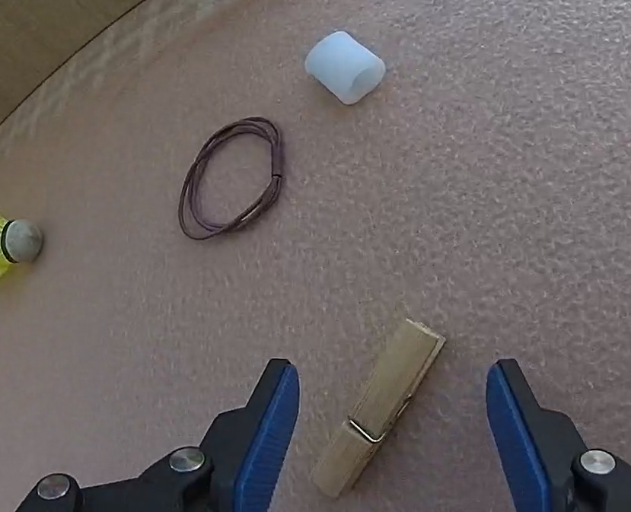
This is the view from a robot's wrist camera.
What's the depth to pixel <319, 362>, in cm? Roughly 15.3 centimeters from the viewpoint.
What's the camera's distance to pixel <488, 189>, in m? 0.138 meters or so.
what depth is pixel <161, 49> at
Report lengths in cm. About 25.0 centimeters.
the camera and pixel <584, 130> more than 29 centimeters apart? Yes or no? No.
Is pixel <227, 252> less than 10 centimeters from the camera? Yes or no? No.
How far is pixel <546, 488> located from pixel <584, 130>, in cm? Straight line: 10.9 centimeters.
